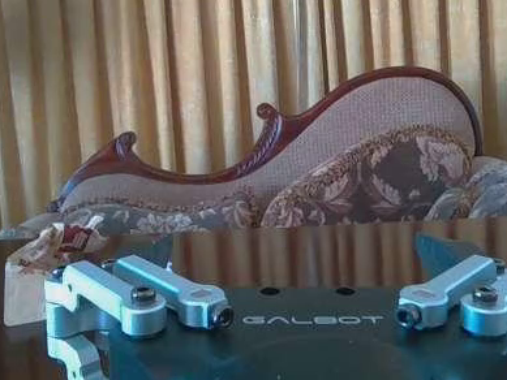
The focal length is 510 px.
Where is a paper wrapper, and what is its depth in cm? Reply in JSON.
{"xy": [60, 245], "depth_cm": 60.6}
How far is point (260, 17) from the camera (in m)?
2.478
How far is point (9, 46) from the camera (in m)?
2.578
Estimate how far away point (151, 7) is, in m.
2.525
